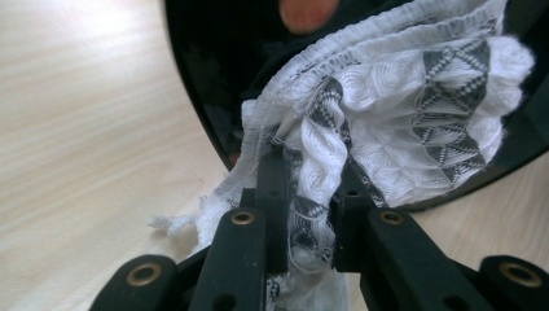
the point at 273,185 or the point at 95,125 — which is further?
the point at 95,125

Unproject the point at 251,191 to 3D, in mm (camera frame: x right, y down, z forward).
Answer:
(-7, 11, 88)

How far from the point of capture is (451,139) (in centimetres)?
8.7

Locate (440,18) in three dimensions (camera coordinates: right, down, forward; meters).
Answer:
(0.048, -0.039, 0.080)

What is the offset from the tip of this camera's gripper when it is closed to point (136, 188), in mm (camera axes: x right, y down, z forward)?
(-83, 10, 36)

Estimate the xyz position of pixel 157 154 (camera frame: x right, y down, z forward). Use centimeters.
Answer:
(-6.8, -0.1, 16.3)

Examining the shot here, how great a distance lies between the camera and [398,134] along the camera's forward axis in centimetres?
9.3

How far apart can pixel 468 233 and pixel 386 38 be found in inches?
6.75

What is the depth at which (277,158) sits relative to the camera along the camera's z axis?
0.311ft

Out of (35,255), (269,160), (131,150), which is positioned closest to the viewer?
(269,160)

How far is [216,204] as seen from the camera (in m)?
0.12

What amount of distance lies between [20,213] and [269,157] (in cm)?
12.3

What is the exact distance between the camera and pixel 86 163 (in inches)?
5.88

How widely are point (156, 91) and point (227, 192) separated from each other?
11.0cm

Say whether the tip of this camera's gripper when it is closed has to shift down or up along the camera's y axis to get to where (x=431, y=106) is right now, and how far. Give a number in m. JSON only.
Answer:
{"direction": "up", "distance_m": 0.022}

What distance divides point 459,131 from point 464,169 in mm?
13

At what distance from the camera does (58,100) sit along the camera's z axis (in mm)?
166

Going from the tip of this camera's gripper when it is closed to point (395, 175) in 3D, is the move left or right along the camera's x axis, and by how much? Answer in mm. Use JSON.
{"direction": "right", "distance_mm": 32}

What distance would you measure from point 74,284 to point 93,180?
0.05 m

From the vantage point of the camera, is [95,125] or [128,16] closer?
[95,125]

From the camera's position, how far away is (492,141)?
3.31 inches

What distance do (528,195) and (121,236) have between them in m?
0.30

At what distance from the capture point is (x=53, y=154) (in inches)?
5.80

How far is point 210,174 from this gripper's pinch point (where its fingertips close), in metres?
0.07

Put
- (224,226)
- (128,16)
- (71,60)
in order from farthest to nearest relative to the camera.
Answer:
(128,16), (71,60), (224,226)

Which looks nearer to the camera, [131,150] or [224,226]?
[224,226]

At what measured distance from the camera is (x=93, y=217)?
136 millimetres
